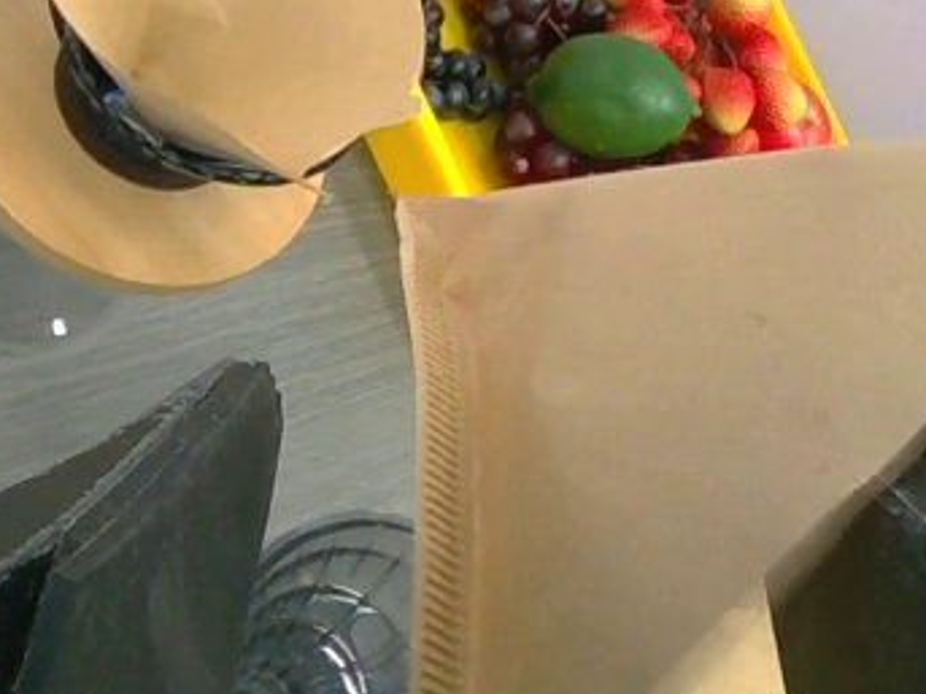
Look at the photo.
Question: How far forward along the approach axis does the yellow tray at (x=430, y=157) sit relative to the gripper's fingertips? Measure in cm.
Answer: The yellow tray: 28.4 cm.

Question: side-to-side offset of the brown filter at (x=681, y=365) from fingertips
Measure in cm.
Answer: Roughly 2.1 cm to the right.

Question: Does the yellow tray appear on the right-hand side relative to the gripper?
Answer: Nope

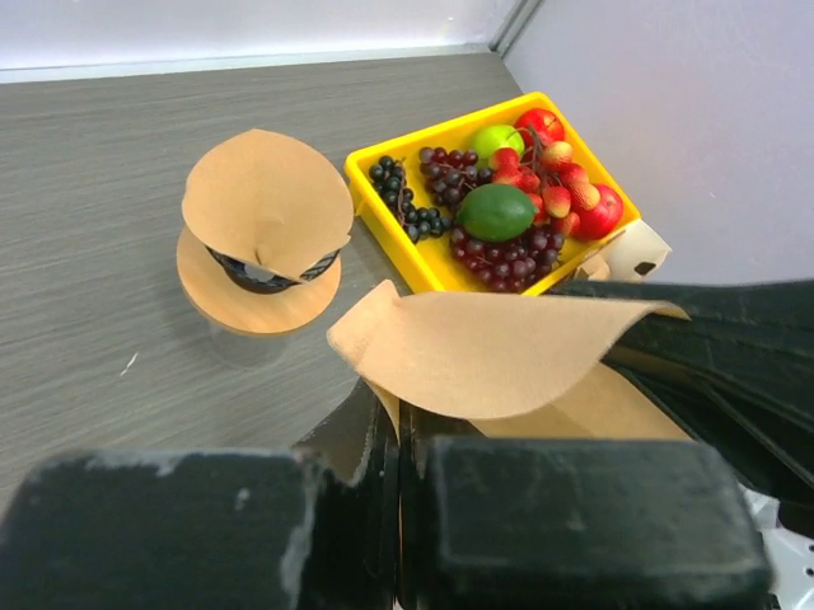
Question: How far forward along the approach axis does the yellow tray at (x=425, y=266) sit relative to the gripper's fingertips? Measure in cm.
Answer: The yellow tray: 29.1 cm.

Question: side-to-side offset of the brown paper coffee filter at (x=267, y=202) from fingertips
Measure in cm.
Answer: Roughly 9.6 cm to the left.

Question: Does the yellow tray appear on the right-hand side relative to the gripper?
Answer: Yep

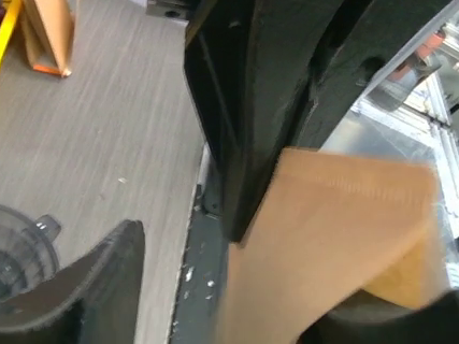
Question: side-to-side offset of the brown paper coffee filter at (x=340, y=218) from fingertips
Measure in cm.
Answer: Roughly 3.5 cm to the right.

